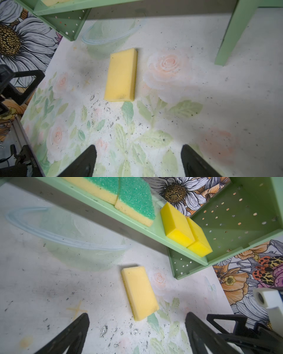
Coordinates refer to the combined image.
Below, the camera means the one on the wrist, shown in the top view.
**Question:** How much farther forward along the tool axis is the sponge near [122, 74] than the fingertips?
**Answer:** Approximately 15.9cm

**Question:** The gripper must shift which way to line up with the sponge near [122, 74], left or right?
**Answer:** Left

